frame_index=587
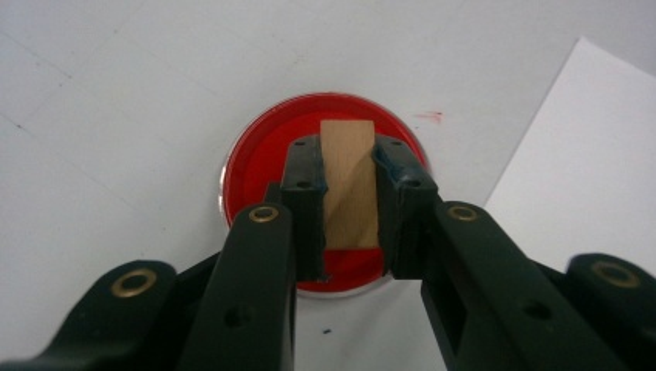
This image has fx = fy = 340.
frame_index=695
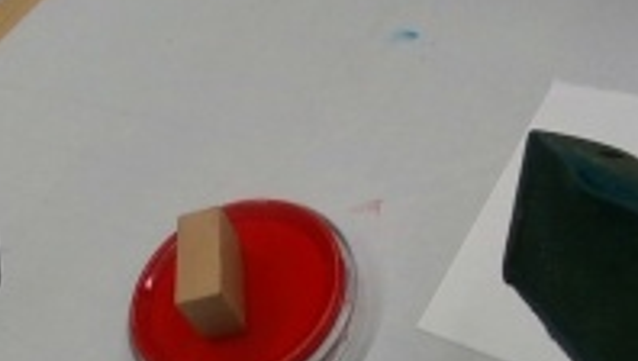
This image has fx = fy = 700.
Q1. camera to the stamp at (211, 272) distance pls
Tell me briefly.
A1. Around 207 mm.

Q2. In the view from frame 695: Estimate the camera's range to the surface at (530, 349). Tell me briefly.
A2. About 206 mm from the camera.

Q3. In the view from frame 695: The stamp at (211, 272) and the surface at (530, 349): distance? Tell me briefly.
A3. Roughly 94 mm.

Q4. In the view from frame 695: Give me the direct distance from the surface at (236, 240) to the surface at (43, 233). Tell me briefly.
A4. approx 113 mm

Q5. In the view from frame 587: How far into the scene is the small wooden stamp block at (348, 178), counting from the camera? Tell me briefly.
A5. Close to 99 mm.

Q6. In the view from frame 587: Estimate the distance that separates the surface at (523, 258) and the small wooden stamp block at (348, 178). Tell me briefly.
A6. 50 mm or so.

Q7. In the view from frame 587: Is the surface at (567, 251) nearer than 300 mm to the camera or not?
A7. Yes

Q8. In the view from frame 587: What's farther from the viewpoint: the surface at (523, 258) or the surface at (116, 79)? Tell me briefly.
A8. That would be the surface at (116, 79).

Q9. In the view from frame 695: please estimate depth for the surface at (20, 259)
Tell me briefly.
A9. Its depth is about 289 mm.

